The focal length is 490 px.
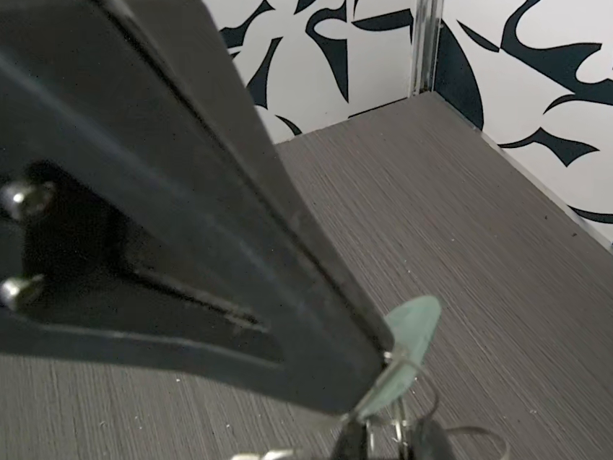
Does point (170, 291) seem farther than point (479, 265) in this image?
No

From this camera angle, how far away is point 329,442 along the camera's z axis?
458 mm

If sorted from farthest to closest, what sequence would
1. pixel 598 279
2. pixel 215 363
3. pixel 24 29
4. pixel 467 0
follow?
pixel 467 0, pixel 598 279, pixel 215 363, pixel 24 29

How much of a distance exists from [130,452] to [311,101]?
518 mm

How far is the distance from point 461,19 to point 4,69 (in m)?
0.755

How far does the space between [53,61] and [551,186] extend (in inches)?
27.36

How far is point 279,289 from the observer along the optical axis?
0.276ft

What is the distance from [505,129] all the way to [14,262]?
721mm

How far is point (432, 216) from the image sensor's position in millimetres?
612

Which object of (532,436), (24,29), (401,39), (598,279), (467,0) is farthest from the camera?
(401,39)

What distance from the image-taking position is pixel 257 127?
0.311 feet

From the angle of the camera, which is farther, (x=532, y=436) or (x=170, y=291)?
(x=532, y=436)

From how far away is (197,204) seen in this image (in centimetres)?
8.0

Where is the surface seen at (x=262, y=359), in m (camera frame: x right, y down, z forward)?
(-0.007, 0.021, 0.093)

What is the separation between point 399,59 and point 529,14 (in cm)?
26.8

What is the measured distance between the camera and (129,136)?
77 millimetres

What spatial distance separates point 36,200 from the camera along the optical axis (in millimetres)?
86

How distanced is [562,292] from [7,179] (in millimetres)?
555

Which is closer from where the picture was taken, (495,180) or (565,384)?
(565,384)

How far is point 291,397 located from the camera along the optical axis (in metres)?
0.094

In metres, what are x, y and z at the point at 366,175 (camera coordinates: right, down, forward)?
(0.086, -0.073, 0.674)

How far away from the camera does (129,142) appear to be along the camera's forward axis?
7.7 cm

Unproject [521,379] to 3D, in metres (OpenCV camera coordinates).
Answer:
(0.213, 0.137, 0.466)
